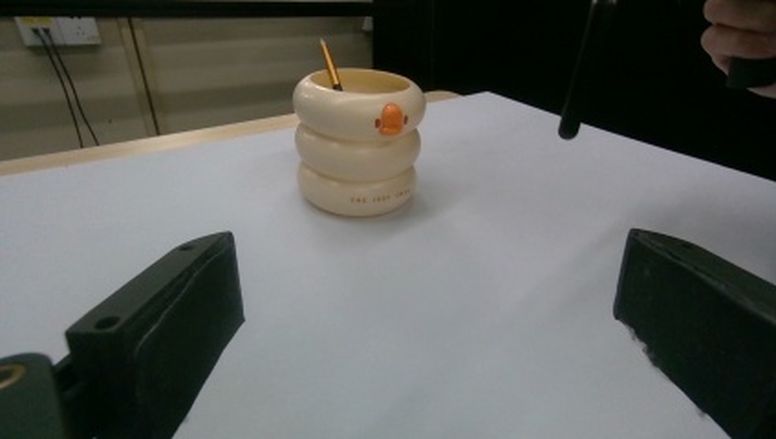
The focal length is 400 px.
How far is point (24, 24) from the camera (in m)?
1.05
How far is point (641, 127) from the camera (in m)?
0.94
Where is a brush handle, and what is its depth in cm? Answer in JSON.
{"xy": [753, 72], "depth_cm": 24.0}
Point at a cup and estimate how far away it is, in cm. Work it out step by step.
Location: (357, 138)
Endpoints: (295, 141), (420, 141)
Size in the image = 420 − 295 = 125 px
Actual size ≈ 9.6 cm
Distance = focal length × actual size ÷ size in the image = 400 × 9.6 ÷ 125 = 30.7 cm
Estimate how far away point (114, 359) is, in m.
0.06
